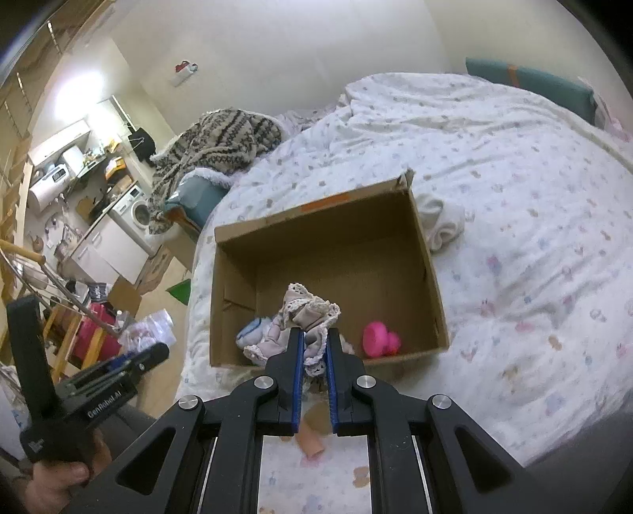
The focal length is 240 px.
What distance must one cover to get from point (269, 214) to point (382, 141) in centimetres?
44.6

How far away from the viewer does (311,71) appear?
3.818 feet

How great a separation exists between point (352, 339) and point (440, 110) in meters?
1.01

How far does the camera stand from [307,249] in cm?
38.1

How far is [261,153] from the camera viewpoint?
3.115 ft

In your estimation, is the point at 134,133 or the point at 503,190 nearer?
the point at 503,190

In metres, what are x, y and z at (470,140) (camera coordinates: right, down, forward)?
(0.457, -0.395, 0.528)

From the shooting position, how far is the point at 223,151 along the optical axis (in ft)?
2.46

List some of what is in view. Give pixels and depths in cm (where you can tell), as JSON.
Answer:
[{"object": "beige lace-edged scrunchie", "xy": [307, 312]}, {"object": "pink soft toy", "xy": [379, 339], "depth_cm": 27.3}, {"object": "open cardboard box", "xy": [316, 216], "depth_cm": 30.0}, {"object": "white rolled cloth", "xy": [440, 222], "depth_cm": 32.1}, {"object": "bed", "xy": [515, 177]}]

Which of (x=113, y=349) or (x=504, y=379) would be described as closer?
(x=504, y=379)

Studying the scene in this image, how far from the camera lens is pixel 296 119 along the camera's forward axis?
50.09 inches

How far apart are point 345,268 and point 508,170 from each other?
44.1cm

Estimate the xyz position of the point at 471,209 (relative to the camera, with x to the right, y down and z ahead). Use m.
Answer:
(0.280, -0.115, 0.358)

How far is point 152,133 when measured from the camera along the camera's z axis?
7.791ft

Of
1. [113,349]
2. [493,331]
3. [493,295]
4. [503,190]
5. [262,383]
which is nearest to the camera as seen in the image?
[262,383]

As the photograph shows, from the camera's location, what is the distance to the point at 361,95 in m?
1.02

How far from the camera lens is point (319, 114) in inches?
50.40

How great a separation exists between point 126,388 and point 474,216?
0.50 meters
